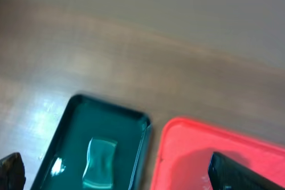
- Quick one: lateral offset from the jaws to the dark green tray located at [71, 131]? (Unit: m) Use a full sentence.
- Measured sideways from the fingers, the position of the dark green tray located at [71, 131] is 0.100 metres to the left.
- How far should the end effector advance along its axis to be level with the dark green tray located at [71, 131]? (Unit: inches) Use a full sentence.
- In the pointing direction, the distance still to close between the jaws and the dark green tray located at [71, 131] is 10.5 inches.
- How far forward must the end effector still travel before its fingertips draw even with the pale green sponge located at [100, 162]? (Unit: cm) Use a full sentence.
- Looking down the gripper's axis, the fingertips are behind the pale green sponge located at [100, 162] by 21.4 centimetres.
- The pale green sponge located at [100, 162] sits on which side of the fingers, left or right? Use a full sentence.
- To line up with the pale green sponge located at [100, 162], the gripper must shift left.
